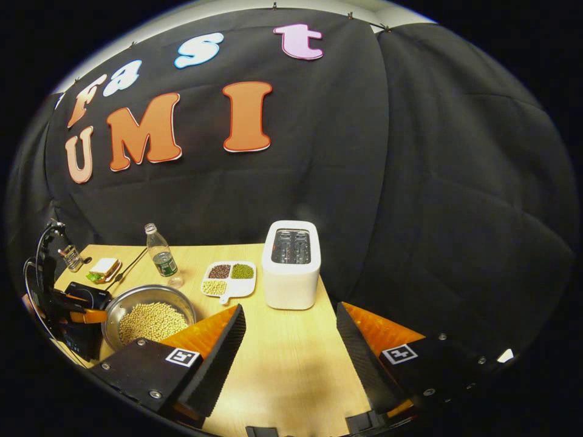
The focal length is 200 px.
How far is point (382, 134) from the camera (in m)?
0.638
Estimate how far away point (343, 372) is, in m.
0.289
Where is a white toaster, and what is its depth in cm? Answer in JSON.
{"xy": [296, 295], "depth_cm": 40.0}
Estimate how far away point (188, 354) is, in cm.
6.7
